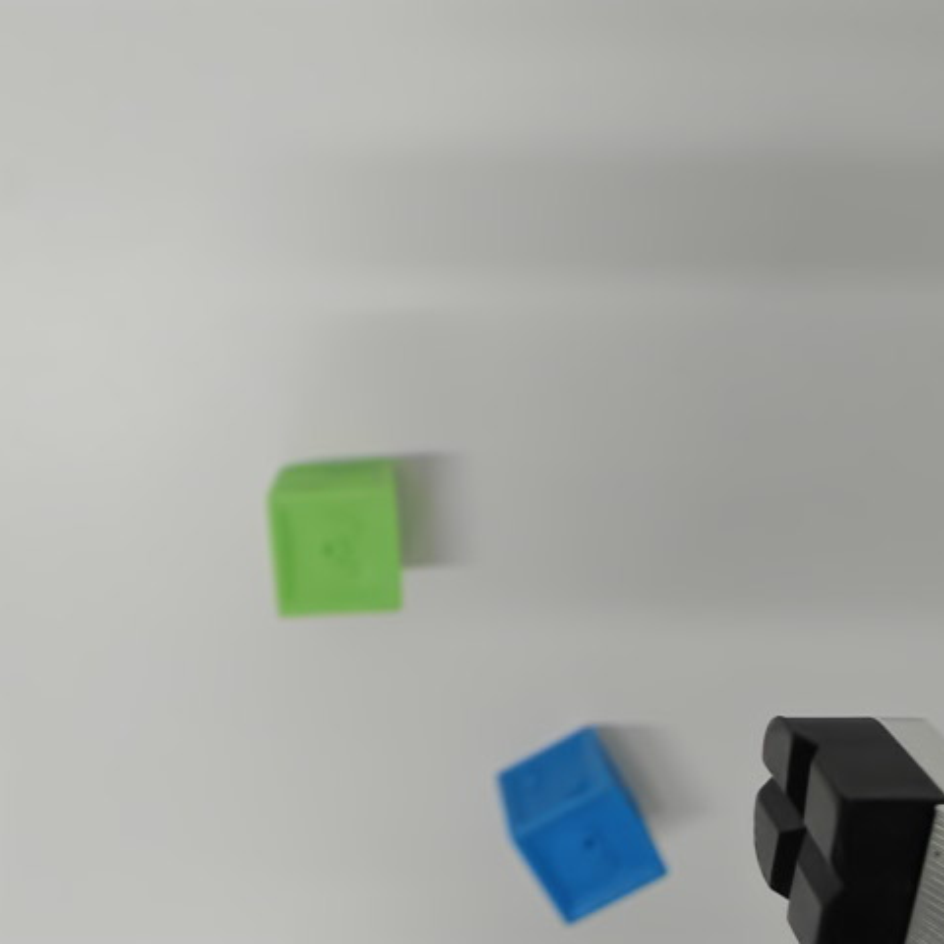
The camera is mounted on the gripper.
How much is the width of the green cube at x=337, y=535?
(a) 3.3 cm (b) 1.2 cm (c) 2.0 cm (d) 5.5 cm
d

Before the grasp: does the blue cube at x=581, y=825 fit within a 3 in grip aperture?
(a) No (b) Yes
b

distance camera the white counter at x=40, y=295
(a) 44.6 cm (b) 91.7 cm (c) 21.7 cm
a

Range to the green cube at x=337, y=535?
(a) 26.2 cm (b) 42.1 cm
b

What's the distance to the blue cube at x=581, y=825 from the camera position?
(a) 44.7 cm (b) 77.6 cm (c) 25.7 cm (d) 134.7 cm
a

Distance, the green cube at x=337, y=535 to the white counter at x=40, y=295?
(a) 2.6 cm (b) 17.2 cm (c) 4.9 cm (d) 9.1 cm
b

